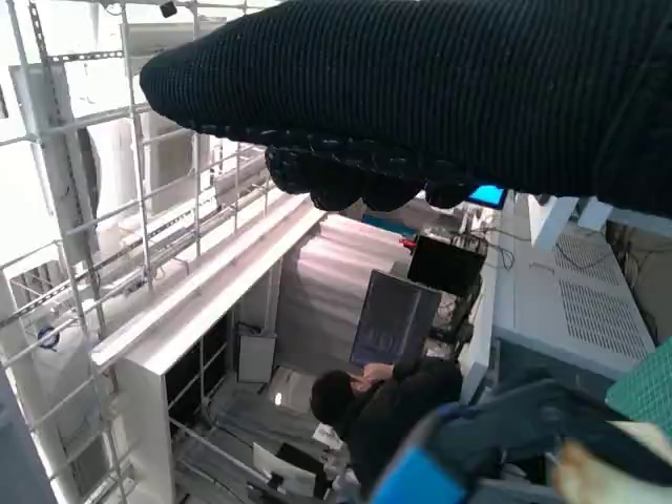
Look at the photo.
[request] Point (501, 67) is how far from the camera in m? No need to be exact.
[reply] ~0.06 m
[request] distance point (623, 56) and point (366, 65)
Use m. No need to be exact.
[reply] ~0.04 m
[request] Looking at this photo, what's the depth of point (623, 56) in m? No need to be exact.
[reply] ~0.05 m
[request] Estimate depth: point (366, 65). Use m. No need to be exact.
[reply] ~0.07 m
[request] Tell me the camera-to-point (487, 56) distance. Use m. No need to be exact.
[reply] ~0.06 m
